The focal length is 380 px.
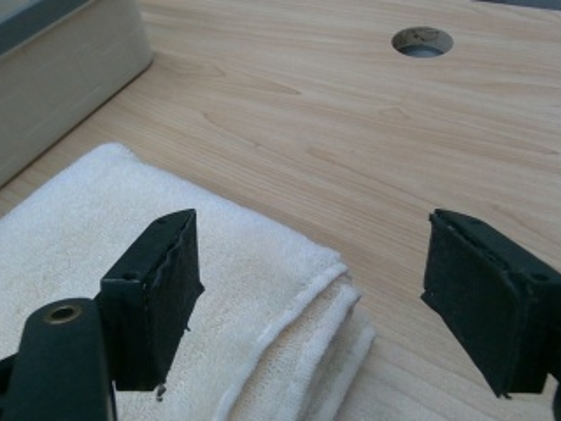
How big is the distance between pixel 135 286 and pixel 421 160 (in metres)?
0.212

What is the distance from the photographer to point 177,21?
39.1cm

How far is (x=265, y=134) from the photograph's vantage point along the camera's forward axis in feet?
0.881

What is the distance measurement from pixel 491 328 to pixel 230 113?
24.9 centimetres

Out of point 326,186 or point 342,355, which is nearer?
point 342,355

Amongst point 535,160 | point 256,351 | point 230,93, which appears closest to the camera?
point 256,351

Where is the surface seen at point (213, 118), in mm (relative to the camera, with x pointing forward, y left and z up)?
(286, 51, 69)

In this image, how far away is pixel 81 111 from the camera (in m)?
0.294

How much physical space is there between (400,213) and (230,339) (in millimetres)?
126

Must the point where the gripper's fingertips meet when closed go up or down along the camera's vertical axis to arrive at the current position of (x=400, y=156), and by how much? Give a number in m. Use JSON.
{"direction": "up", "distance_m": 0.040}

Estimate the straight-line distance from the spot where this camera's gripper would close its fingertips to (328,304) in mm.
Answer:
36

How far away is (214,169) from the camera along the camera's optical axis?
25.2cm

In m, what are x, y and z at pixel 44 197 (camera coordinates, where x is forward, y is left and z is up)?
(0.171, 0.106, 0.006)

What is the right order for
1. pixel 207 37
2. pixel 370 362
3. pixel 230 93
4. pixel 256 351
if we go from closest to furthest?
pixel 256 351 → pixel 370 362 → pixel 230 93 → pixel 207 37

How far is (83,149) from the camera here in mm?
280

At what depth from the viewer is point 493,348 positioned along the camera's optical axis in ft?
0.234

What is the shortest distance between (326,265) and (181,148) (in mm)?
168

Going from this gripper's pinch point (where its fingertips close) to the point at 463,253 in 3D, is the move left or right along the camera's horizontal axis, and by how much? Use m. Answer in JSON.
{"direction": "right", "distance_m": 0.029}

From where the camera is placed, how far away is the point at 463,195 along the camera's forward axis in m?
0.218

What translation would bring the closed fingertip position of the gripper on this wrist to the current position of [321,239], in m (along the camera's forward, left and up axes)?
(0.098, -0.014, -0.009)

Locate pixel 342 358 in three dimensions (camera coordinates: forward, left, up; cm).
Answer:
(14.8, -2.4, -5.8)

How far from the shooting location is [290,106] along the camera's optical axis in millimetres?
285

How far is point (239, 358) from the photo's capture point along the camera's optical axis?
0.128 m

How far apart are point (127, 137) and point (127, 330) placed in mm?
247

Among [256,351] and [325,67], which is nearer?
[256,351]

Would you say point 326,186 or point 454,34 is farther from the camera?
point 454,34

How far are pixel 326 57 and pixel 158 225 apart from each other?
0.277 m
